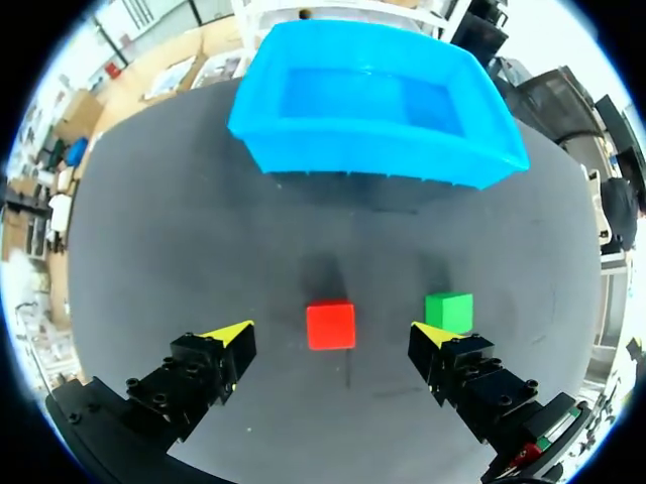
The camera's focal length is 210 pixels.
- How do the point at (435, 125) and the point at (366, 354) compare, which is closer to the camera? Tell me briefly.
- The point at (366, 354) is the nearer one.
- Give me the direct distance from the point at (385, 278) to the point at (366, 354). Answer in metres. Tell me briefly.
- I'd say 0.064m.
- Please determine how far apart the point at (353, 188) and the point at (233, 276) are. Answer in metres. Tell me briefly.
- I get 0.123m.
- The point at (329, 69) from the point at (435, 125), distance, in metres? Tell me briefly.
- Around 0.138m, point to point.
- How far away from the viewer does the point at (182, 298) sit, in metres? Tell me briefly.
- Its depth is about 0.153m.
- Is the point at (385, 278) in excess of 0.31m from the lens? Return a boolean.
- False
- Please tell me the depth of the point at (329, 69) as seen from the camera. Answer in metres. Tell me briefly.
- 0.185m, roughly.
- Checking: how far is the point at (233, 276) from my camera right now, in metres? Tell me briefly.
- 0.159m from the camera.
